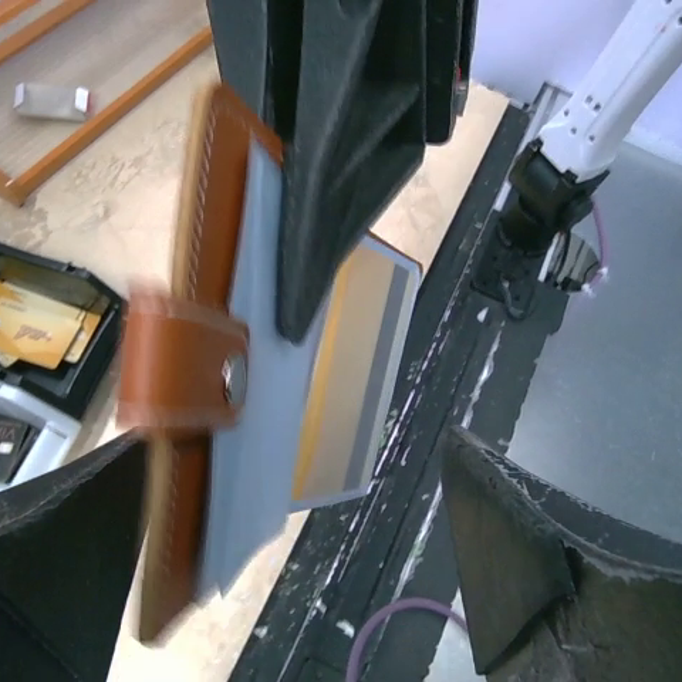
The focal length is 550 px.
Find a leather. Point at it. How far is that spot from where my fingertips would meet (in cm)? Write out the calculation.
Where the fingertips would meet: pixel (301, 439), depth ~ 14.8 cm
Leather: pixel (213, 185), depth ~ 10.1 cm
Forward = object depth - fingertip depth = 10.1 - 14.8 = -4.7 cm
Right of the fingertips ~ -1.4 cm
Down from the fingertips ~ -5.4 cm
Straight-line distance = sqrt(forward**2 + right**2 + down**2) = sqrt((-4.7)**2 + (-1.4)**2 + (-5.4)**2) = 7.3 cm
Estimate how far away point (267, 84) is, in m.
0.126
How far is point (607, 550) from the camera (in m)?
0.071
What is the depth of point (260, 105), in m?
0.128
